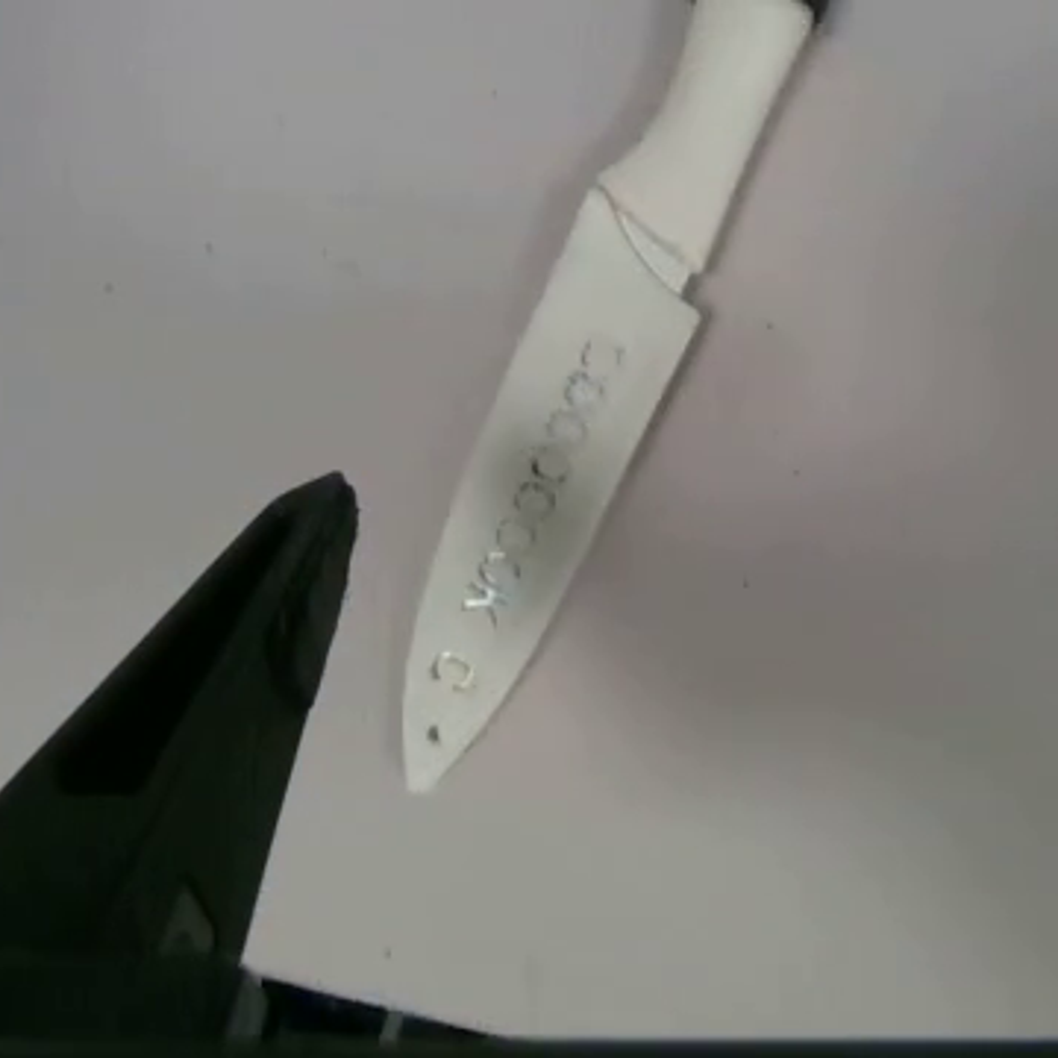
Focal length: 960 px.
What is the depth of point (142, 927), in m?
0.068
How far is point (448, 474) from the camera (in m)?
0.177
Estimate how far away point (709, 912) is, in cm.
19.1
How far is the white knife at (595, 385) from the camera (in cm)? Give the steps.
Actual span ≈ 2.6 cm
Edges: (519, 351), (650, 410)
Apparent span = √((650 − 519)² + (410 − 351)²) = 144 px
Depth = focal length × actual span / apparent span = 960 × 2.6 / 144 = 17.3 cm
